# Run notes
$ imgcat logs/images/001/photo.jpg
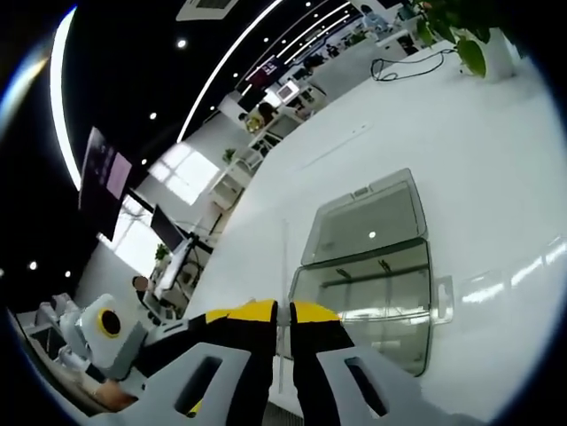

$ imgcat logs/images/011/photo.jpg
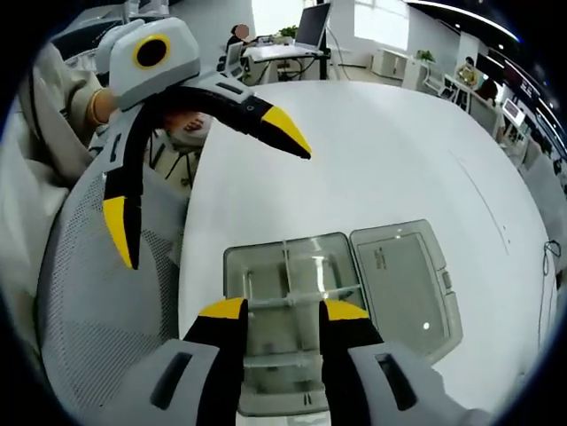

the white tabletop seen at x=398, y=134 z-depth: 13.2 inches
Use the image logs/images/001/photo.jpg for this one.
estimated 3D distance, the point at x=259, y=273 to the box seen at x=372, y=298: 10.6 inches
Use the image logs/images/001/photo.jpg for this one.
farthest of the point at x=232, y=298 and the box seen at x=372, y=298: the point at x=232, y=298
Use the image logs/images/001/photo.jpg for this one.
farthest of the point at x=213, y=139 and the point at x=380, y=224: the point at x=213, y=139
